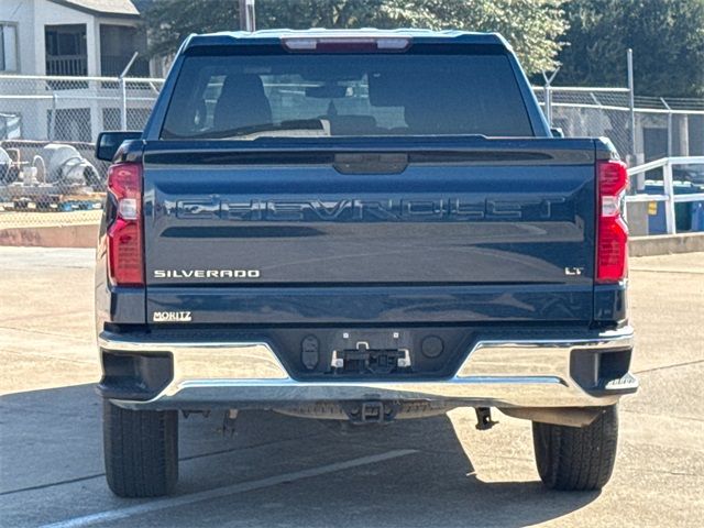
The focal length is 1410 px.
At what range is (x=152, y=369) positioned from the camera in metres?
5.35

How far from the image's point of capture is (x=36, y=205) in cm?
2686

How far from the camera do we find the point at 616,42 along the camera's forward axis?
48438 millimetres

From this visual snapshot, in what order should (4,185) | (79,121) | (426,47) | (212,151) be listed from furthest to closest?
1. (79,121)
2. (4,185)
3. (426,47)
4. (212,151)

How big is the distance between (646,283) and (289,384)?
10.6 meters

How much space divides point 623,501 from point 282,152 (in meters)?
2.24

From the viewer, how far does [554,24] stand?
41.1m

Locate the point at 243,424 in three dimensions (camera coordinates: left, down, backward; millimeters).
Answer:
(608, 898, -7930)

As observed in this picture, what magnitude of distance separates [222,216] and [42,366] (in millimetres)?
4909

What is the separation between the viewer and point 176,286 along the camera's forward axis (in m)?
5.29

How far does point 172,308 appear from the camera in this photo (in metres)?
5.29

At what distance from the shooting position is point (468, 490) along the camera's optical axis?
6406mm

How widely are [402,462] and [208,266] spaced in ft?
6.86

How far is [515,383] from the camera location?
17.5 ft

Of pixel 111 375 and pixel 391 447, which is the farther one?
pixel 391 447

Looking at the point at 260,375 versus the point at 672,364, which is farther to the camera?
the point at 672,364

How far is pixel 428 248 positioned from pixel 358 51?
4.90ft

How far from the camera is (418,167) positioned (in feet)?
17.5

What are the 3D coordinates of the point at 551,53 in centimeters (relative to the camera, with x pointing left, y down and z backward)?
(-592, -625, -4194)

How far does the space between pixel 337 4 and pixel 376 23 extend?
3.81ft

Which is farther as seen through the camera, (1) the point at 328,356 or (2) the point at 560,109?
(2) the point at 560,109

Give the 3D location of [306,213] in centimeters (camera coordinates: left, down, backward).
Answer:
(17, -19, -528)

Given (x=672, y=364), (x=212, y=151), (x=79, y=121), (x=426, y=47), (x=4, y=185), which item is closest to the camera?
(x=212, y=151)
